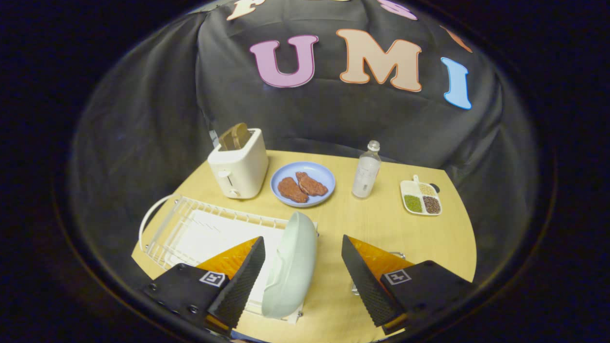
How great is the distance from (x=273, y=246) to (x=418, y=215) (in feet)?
1.367

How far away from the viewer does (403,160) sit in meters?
0.655

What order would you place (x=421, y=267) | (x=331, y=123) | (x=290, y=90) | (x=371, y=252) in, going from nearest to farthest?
(x=421, y=267)
(x=371, y=252)
(x=290, y=90)
(x=331, y=123)

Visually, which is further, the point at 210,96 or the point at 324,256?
the point at 210,96

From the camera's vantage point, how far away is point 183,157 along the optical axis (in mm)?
662

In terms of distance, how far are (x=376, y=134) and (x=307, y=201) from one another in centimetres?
47.2

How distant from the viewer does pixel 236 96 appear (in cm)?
65.5

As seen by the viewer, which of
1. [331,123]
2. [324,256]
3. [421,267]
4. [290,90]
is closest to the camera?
[421,267]

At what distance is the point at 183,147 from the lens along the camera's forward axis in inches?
25.59

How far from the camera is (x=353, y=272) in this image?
0.314 feet

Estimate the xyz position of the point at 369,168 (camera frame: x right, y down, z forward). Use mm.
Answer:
(160, -11, 373)

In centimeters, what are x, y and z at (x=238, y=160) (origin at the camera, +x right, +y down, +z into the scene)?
(-16.3, -3.3, 36.5)

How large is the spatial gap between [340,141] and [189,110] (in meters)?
0.806

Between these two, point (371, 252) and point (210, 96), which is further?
point (210, 96)

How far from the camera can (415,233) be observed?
0.320m

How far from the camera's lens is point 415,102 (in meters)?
0.471

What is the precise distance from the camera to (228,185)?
0.400 meters

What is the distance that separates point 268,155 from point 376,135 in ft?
1.582

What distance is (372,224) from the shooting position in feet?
1.199

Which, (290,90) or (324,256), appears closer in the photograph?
(324,256)

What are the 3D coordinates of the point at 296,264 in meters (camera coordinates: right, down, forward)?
(-0.008, 0.095, 0.118)

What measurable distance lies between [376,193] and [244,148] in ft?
1.369

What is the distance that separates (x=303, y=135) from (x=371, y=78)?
1.468ft
